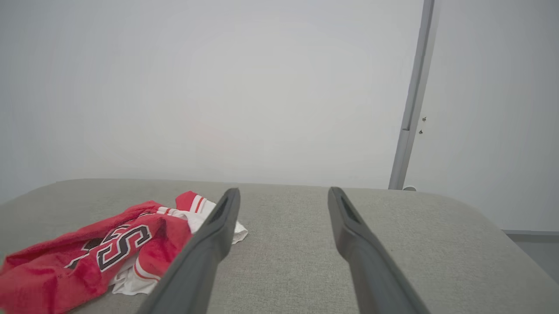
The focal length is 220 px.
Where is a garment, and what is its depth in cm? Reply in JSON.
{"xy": [121, 251], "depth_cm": 24.1}
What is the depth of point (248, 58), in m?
0.56
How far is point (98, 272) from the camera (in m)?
0.24
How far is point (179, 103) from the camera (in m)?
0.62
